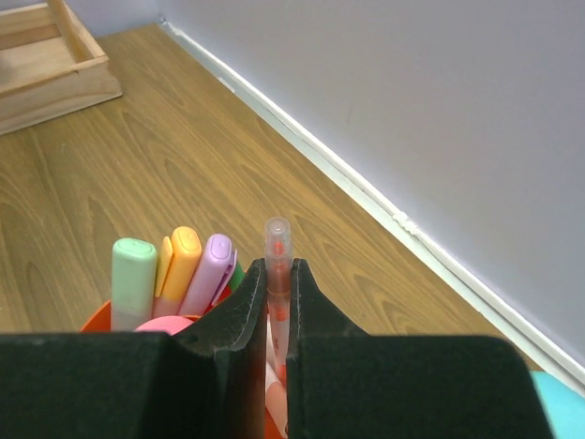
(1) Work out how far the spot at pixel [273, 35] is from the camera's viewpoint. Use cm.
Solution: The spot at pixel [273, 35] sits about 45.6 centimeters away.
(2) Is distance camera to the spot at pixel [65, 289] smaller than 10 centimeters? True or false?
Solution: false
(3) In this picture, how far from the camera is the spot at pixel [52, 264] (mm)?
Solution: Somewhere near 349 millimeters.
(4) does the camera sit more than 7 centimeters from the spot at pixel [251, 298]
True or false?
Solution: true
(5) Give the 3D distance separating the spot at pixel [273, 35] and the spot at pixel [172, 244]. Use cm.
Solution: About 34.8 centimeters, straight-line.
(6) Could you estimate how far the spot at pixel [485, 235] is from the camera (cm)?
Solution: Approximately 33.3 centimeters.
